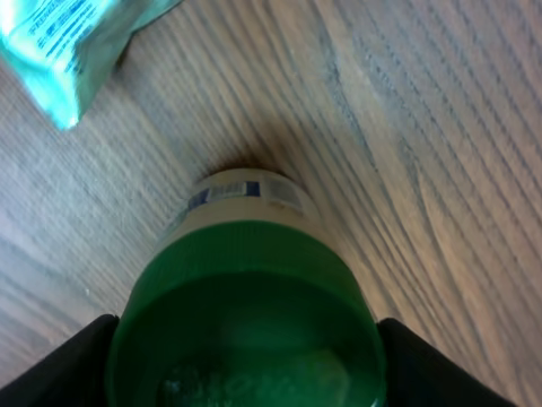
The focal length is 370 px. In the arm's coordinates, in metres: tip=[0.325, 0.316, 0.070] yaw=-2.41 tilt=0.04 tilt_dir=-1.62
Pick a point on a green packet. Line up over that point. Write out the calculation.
Green packet: at (60, 39)
Where the gripper would land: (257, 336)
Offset right in the image ~ -0.057 m
Offset up in the image ~ 0.071 m
Image right, in the arm's axes = (cos(yaw), sin(yaw)) = (cos(-2.41), sin(-2.41)) = (-0.744, -0.668)
Image up, in the arm's axes = (-sin(yaw), cos(yaw)) = (0.668, -0.744)
Move = offset right * image right + offset up * image up = -0.057 * (-0.744, -0.668) + 0.071 * (0.668, -0.744) = (0.090, -0.015) m
New position = tip + move = (0.325, 0.316) + (0.090, -0.015) = (0.415, 0.301) m
Distance to move = sqrt(0.090**2 + (-0.015)**2) = 0.091 m
Lined up already (within 0.02 m)? 0.091 >= 0.02, so no
